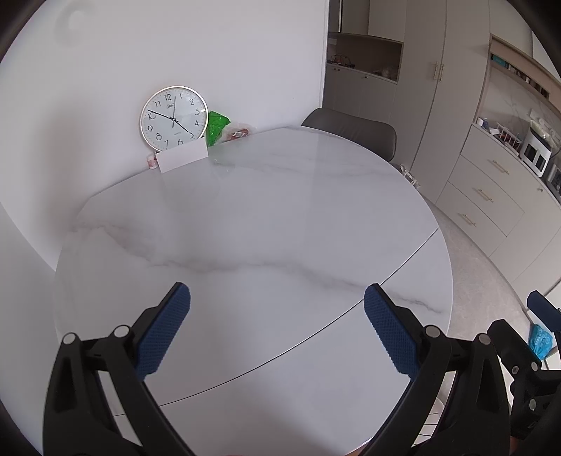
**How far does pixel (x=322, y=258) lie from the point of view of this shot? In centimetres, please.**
46.6 centimetres or so.

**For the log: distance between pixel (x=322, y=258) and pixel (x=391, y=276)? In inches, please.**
Roughly 6.6 inches.

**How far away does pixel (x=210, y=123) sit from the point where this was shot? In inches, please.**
Roughly 28.6 inches.

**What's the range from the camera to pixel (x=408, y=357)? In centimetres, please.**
About 6.0 centimetres from the camera.

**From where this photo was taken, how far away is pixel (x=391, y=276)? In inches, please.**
It's roughly 16.9 inches from the lens.

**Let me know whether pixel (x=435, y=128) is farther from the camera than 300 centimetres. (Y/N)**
N

